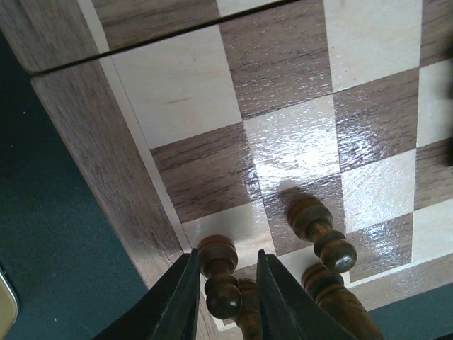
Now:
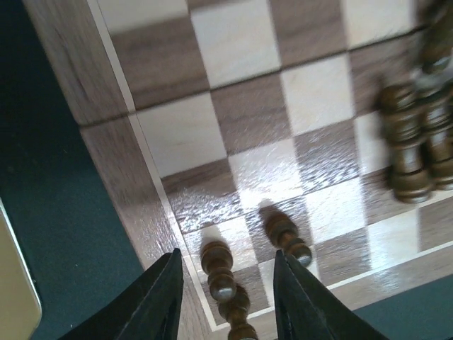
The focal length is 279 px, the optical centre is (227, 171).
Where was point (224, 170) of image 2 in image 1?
[238, 139]
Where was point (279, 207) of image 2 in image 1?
[308, 188]
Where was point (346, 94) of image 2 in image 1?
[413, 31]
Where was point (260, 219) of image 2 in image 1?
[282, 204]
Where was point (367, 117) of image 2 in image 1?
[436, 68]
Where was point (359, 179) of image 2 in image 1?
[413, 152]
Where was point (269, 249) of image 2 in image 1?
[291, 240]
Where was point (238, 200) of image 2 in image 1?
[255, 178]
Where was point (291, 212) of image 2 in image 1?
[323, 195]
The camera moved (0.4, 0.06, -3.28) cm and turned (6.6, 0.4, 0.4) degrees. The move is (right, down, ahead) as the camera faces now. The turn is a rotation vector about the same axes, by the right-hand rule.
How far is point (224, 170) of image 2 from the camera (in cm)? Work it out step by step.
In image 1: (238, 139)
Lens distortion: small
Corrected for the turn = (238, 139) rotated by (-6.6, -0.4, -0.4) degrees = (236, 171)
Shift in x = 236 - 224 = 12 px
Pixels from centre = 236 - 227 = 9 px
Depth = (focal length · move right - pixels from centre · move ahead) / shift = (279 · 0.4 - 9 · (-3.28)) / 12 = (111.6 - (-29.52)) / 12 = 141.12 / 12 = 11.8 cm
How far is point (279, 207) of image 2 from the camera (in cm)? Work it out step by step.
In image 1: (308, 188)
Lens distortion: small
Corrected for the turn = (308, 188) rotated by (-6.6, -0.4, -0.4) degrees = (307, 220)
Shift in x = 307 - 279 = 28 px
Pixels from centre = 307 - 227 = 80 px
Depth = (focal length · move right - pixels from centre · move ahead) / shift = (279 · 0.4 - 80 · (-3.28)) / 28 = (111.6 - (-262.4)) / 28 = 374 / 28 = 13.4 cm
